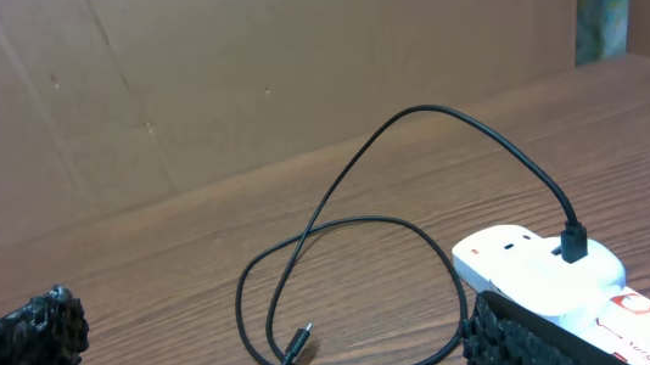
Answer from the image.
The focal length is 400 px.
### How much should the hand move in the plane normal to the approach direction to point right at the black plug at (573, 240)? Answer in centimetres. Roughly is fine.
right by 17; down by 7

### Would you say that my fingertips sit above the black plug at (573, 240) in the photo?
no

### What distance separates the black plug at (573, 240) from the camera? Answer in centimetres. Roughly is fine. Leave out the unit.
23

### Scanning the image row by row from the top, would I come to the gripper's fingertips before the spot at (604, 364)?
yes

